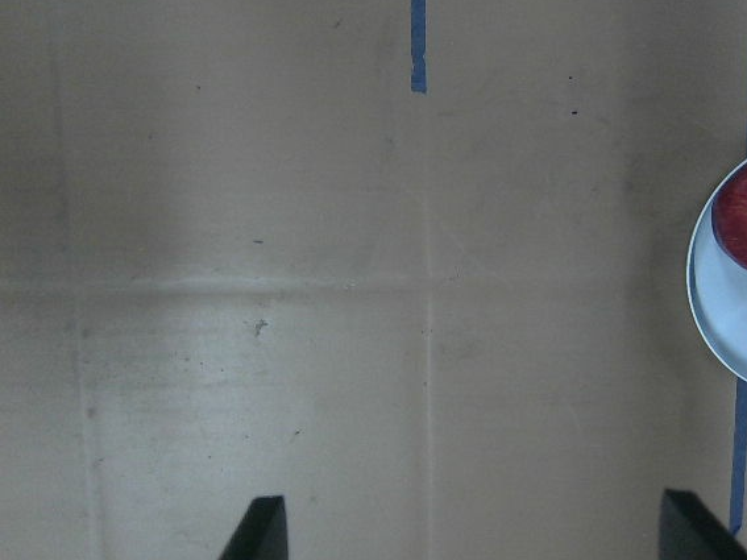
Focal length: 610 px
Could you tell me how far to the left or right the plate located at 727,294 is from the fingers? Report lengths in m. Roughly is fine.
0.20 m right
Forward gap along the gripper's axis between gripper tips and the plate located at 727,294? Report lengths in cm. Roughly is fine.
28 cm
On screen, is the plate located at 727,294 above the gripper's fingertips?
yes
